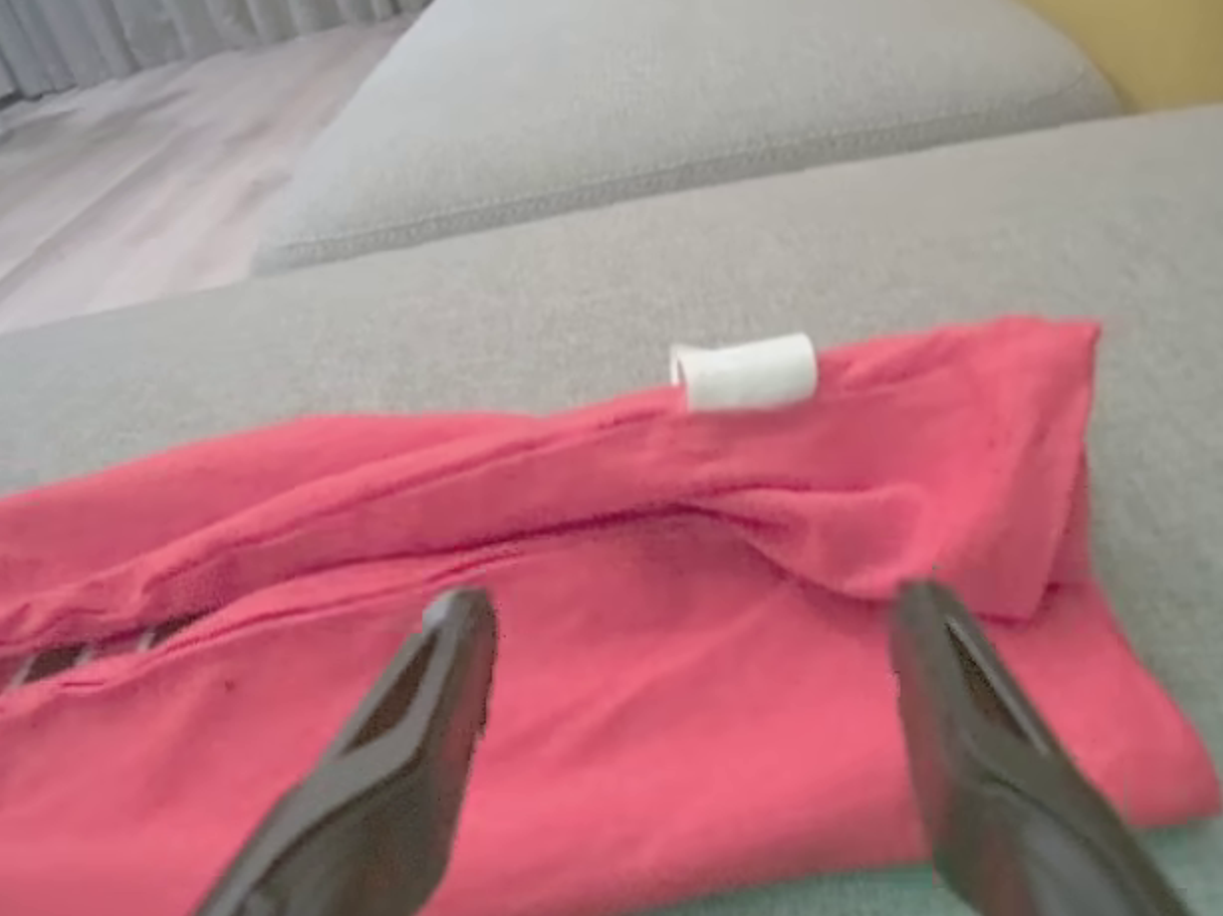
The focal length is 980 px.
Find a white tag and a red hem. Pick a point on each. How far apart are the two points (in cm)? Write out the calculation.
White tag: at (747, 373), depth ≈ 18.2 cm
Red hem: at (795, 735), depth ≈ 16.3 cm
Gap in the image plane ≈ 6.4 cm
Depth gap = 18.2 − 16.3 = 1.9 cm
Straight-line distance = √(gap in the image plane² + depth gap²) = √(6.4² + 1.9²) = 6.7 cm
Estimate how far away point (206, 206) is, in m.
1.908
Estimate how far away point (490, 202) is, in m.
0.570
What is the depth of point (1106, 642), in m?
0.162
